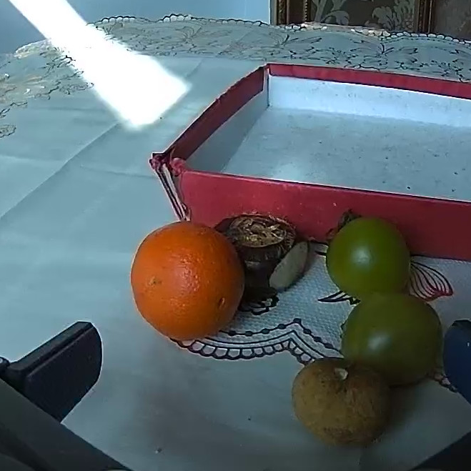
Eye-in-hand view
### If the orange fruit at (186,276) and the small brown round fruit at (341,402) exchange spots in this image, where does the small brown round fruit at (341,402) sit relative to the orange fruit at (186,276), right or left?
Left

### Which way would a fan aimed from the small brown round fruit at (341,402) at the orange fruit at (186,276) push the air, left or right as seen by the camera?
Left

